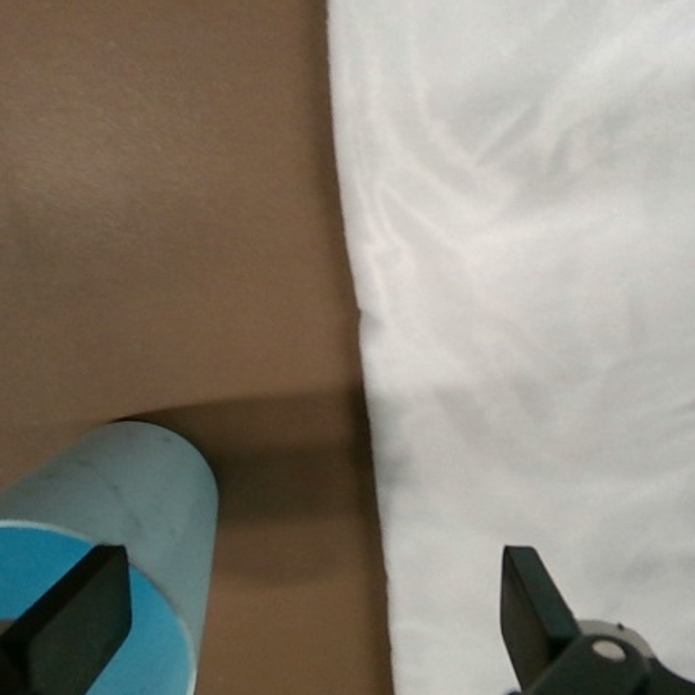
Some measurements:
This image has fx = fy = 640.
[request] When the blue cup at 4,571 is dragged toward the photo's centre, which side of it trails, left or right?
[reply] left
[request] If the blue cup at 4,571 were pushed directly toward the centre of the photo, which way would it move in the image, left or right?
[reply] right
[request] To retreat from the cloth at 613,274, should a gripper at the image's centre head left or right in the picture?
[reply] left
